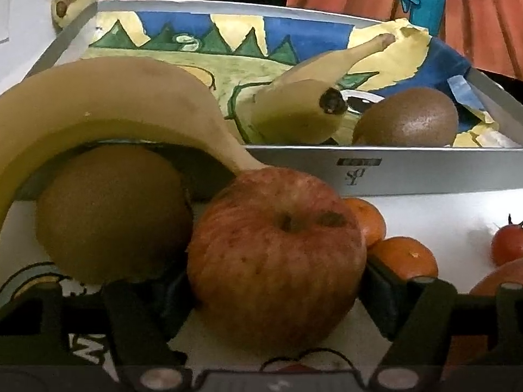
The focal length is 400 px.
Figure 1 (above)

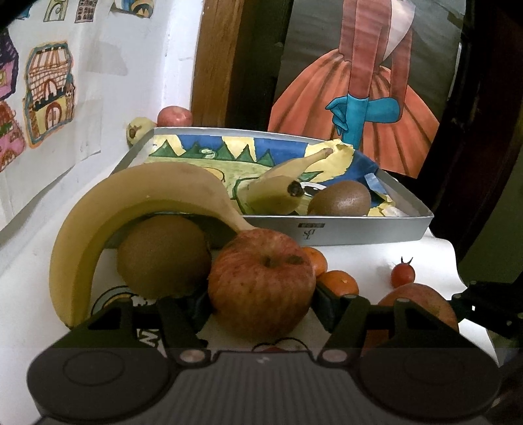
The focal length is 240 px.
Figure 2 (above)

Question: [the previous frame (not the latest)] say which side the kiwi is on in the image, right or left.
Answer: left

